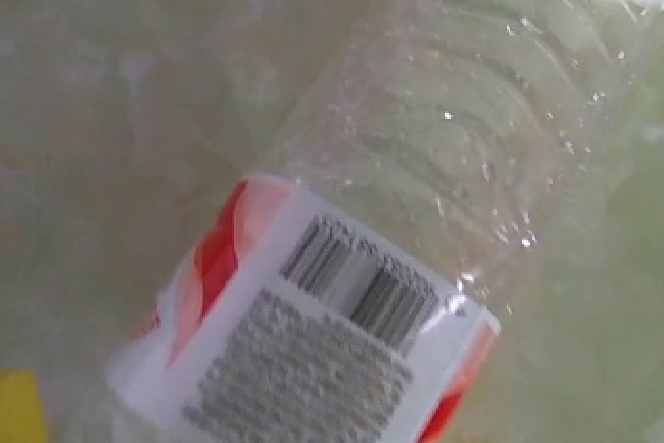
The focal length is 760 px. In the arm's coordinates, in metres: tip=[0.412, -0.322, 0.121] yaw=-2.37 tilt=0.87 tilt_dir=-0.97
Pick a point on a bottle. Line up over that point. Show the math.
Bottle: pixel (256, 442)
Where the gripper would land: (368, 370)
Error right in the image ~ -0.019 m
Error up in the image ~ -0.012 m
Image right, in the arm's axes = (cos(yaw), sin(yaw)) = (cos(-2.37), sin(-2.37)) = (-0.717, -0.697)
Image up, in the arm's axes = (-sin(yaw), cos(yaw)) = (0.697, -0.717)
Move = error right * image right + error up * image up = -0.019 * (-0.717, -0.697) + (-0.012) * (0.697, -0.717) = (0.005, 0.022) m
Target = tip + move = (0.412, -0.322) + (0.005, 0.022) = (0.417, -0.300) m
Distance to move = sqrt(0.005**2 + 0.022**2) = 0.023 m
Lined up already (within 0.02 m)? 0.023 >= 0.02, so no
